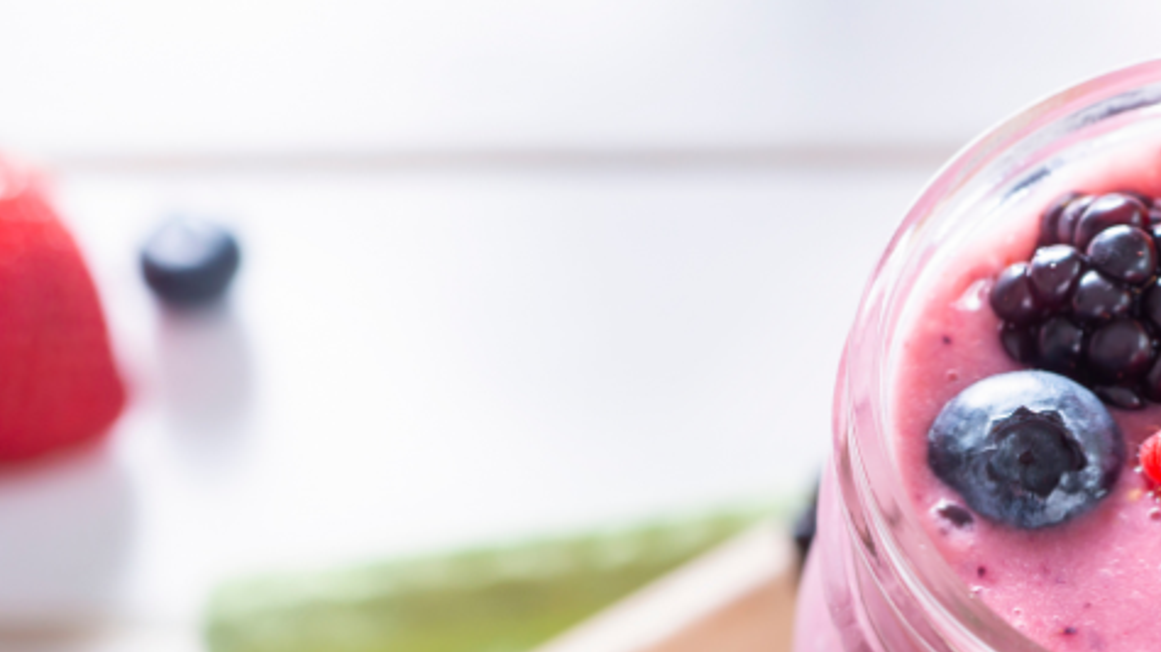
[INFO] the blackberry at [1120, 301] z-depth: 30 centimeters.
[INFO] the blueberry at [1027, 448] depth: 30 centimeters.
